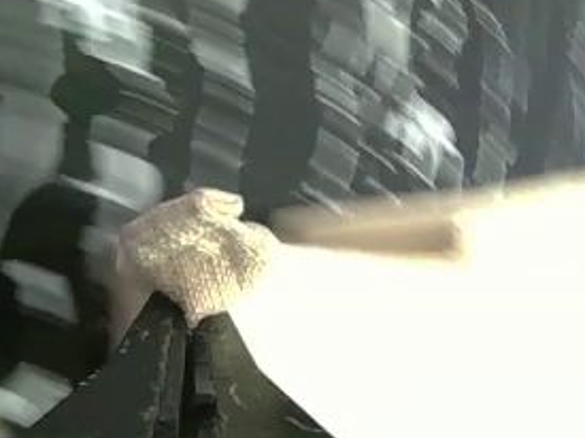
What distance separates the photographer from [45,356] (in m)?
0.154

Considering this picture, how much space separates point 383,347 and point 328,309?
30mm

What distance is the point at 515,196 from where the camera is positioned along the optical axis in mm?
301

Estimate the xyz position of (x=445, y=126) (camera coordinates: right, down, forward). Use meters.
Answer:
(0.047, -0.029, 0.262)

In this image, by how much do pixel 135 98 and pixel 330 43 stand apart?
0.223 ft

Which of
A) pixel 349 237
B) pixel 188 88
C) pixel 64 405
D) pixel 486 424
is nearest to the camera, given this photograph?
pixel 64 405

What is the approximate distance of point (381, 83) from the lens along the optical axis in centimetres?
23.5

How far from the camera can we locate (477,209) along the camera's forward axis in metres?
0.275

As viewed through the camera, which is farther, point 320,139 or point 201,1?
point 320,139

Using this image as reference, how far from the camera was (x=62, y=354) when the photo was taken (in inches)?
6.18

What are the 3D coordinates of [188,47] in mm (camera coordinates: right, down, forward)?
(-23, -37, 178)

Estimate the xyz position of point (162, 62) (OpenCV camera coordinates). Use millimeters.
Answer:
(-27, -33, 173)

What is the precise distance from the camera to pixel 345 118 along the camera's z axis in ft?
0.732

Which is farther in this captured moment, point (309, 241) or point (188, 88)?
point (309, 241)

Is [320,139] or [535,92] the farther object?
[535,92]

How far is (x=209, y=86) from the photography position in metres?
0.183

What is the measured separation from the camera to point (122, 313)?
16.9 centimetres

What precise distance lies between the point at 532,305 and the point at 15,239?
0.716 ft

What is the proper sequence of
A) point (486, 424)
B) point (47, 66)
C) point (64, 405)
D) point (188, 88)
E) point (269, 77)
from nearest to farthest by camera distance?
point (64, 405), point (47, 66), point (188, 88), point (269, 77), point (486, 424)

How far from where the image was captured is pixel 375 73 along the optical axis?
233 mm

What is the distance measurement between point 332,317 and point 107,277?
0.074 m

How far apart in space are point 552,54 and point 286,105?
0.508ft

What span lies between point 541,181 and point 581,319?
6.9cm
